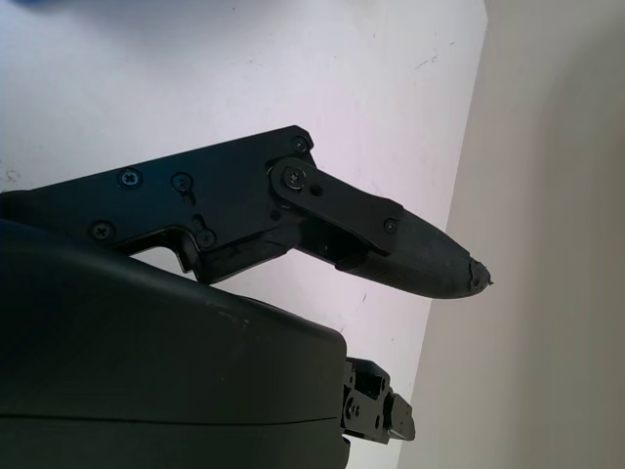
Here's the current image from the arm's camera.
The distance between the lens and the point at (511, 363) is 48.6 centimeters.
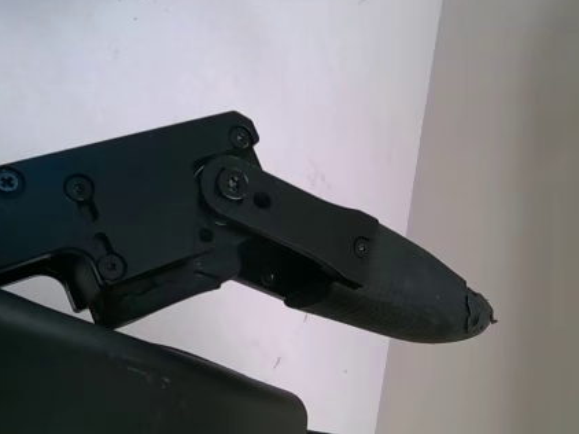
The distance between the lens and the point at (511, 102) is 65.1 centimeters.
